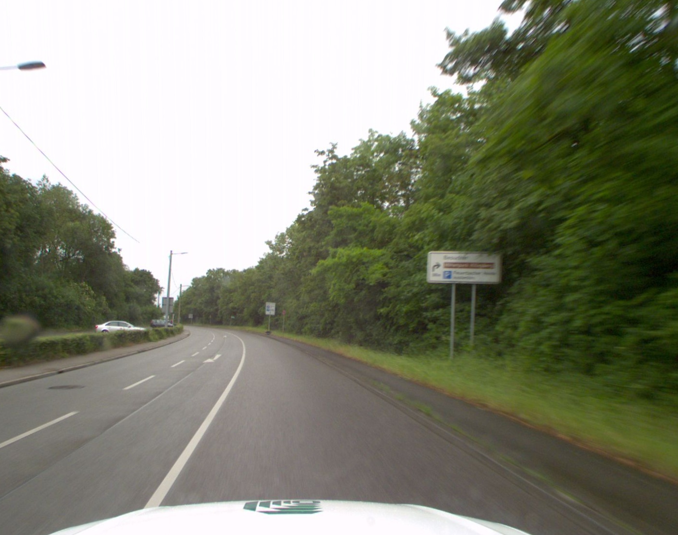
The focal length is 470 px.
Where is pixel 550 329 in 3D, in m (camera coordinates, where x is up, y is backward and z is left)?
(-1.40, -10.94, -4.55)

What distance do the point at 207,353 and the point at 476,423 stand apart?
1910 cm

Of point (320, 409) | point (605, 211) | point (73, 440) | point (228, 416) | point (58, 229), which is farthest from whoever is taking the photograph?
point (58, 229)

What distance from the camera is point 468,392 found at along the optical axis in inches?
355

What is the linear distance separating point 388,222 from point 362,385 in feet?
40.2

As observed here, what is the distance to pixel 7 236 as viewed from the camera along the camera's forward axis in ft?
124

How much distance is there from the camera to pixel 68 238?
67.5 metres

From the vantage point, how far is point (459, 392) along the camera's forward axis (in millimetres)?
9198

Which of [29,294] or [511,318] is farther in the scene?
[29,294]

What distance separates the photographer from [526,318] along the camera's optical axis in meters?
12.0

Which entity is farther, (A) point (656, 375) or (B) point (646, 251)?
(B) point (646, 251)

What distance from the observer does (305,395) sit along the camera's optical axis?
9.62 m

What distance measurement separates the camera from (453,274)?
16031 mm

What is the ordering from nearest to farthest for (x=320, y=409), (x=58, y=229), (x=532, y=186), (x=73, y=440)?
(x=73, y=440)
(x=532, y=186)
(x=320, y=409)
(x=58, y=229)

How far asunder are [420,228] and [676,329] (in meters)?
13.7

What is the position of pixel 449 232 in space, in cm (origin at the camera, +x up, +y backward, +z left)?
(118, -1833, -390)

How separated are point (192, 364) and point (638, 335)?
13.8m

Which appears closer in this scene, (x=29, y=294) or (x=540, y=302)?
(x=540, y=302)

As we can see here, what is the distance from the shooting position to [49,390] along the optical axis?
10.1 m

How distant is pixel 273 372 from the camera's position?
47.0 ft

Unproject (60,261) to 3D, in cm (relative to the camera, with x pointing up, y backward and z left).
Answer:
(98, -6305, 4006)

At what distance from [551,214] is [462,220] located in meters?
7.23

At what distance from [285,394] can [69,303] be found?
1965 inches
